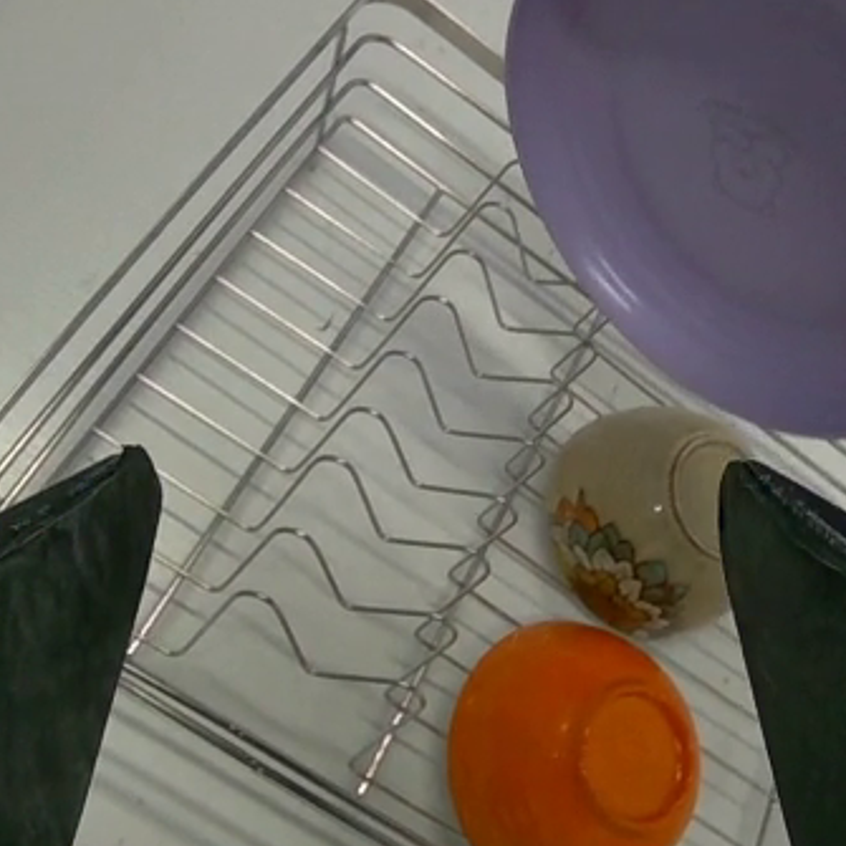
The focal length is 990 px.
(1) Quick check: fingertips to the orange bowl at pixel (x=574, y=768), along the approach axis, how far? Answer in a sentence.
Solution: The orange bowl at pixel (x=574, y=768) lies ahead of the gripper tips, along the gripper axis, by 0.040 metres.
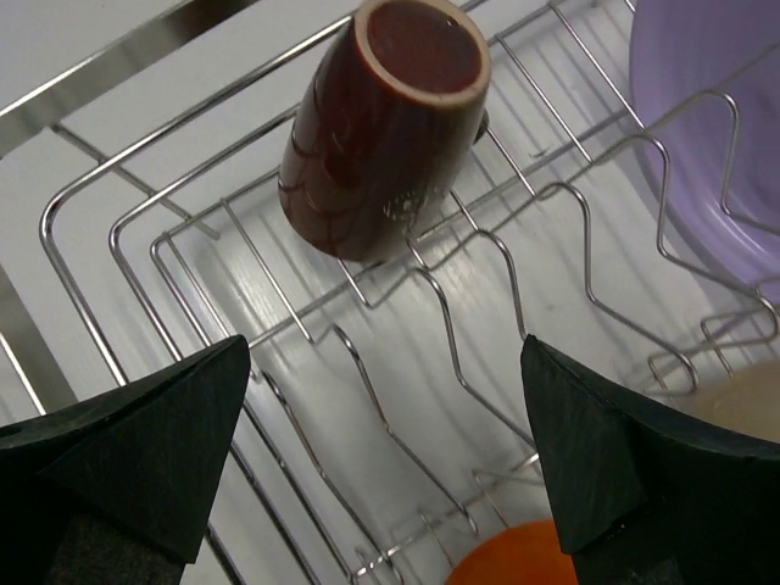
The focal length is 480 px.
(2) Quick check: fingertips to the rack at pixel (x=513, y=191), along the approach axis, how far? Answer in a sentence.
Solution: The rack at pixel (x=513, y=191) lies ahead of the gripper tips, along the gripper axis, by 0.114 metres.
